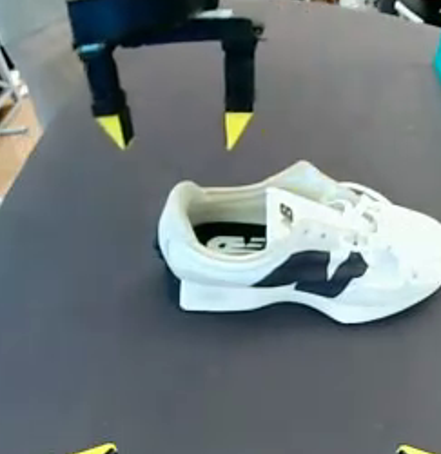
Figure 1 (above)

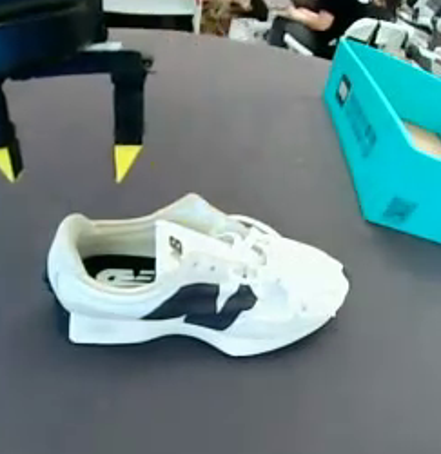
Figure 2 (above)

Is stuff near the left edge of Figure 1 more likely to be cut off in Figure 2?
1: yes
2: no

1

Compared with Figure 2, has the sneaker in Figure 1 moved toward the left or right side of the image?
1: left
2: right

2

